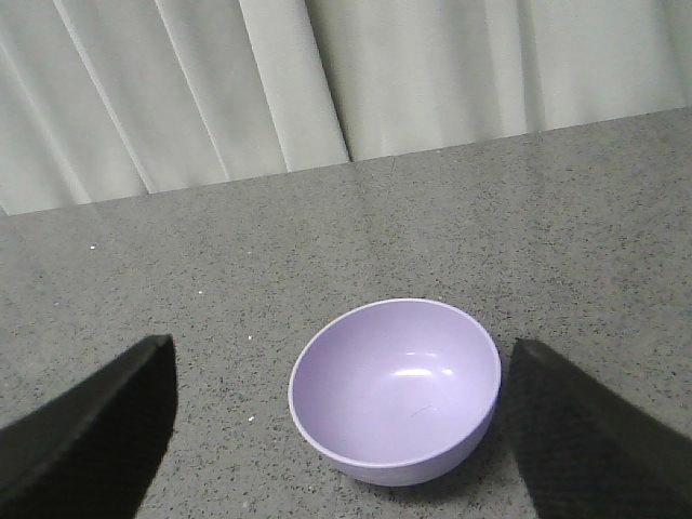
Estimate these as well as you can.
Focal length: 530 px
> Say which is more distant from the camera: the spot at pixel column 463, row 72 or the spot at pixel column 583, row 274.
the spot at pixel column 463, row 72
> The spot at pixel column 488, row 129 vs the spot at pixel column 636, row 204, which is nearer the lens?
the spot at pixel column 636, row 204
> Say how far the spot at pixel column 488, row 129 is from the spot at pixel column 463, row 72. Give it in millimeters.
~81 millimeters
